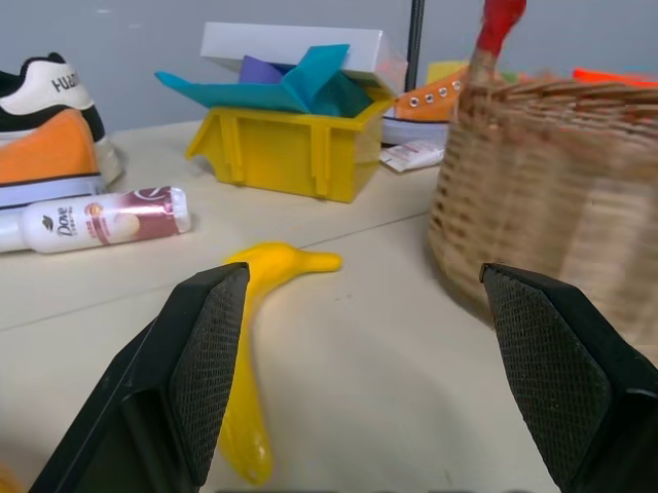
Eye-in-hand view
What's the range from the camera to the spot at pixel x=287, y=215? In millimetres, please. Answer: 346
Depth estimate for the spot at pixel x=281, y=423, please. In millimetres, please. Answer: 171
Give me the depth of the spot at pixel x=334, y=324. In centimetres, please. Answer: 22.7
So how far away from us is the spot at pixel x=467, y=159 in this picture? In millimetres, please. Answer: 213
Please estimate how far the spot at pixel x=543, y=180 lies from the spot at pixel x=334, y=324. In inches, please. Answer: 5.0
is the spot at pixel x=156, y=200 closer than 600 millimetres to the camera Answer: Yes
